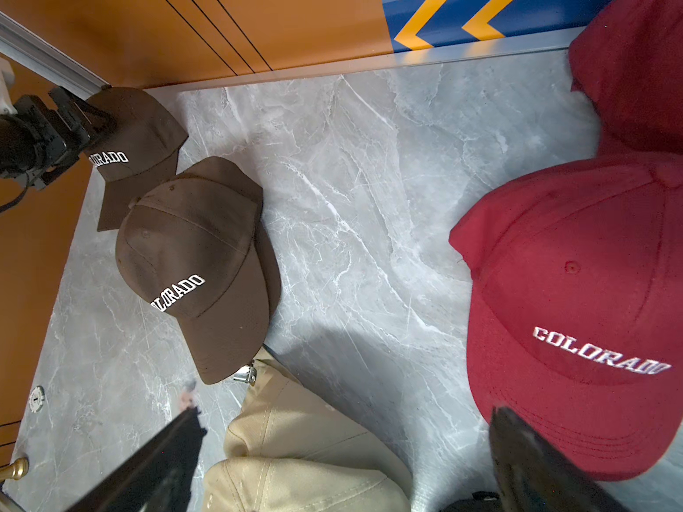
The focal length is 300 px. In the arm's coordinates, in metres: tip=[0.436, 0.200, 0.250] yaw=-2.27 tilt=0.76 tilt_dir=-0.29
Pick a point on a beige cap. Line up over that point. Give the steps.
Beige cap: pixel (309, 468)
Where the gripper would land: (425, 359)
Offset right in the image ≈ -0.077 m
Offset up in the image ≈ -0.067 m
Image right, in the arm's axes = (cos(yaw), sin(yaw)) = (cos(-2.27), sin(-2.27)) = (-0.644, -0.765)
Image up, in the arm's axes = (-sin(yaw), cos(yaw)) = (0.765, -0.644)
Move = offset right × image right + offset up × image up = -0.077 × (-0.644, -0.765) + (-0.067) × (0.765, -0.644) = (-0.002, 0.102) m
Target = tip + move = (0.436, 0.200) + (-0.002, 0.102) = (0.434, 0.302) m
Distance to move = √((-0.002)² + 0.102²) = 0.102 m
Lined up already (within 0.02 m)? 0.102 ≥ 0.02, so no
